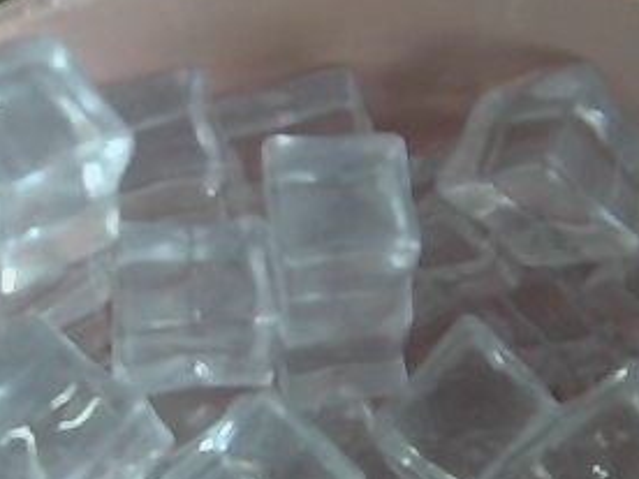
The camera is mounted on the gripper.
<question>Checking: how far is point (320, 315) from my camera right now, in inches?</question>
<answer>6.3 in.</answer>
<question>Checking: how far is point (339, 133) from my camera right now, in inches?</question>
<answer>6.1 in.</answer>
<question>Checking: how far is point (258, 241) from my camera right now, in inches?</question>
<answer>6.2 in.</answer>
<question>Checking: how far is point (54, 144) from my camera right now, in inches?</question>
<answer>5.7 in.</answer>
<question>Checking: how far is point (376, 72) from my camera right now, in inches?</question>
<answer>6.0 in.</answer>
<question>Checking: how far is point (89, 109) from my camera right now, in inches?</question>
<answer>5.6 in.</answer>
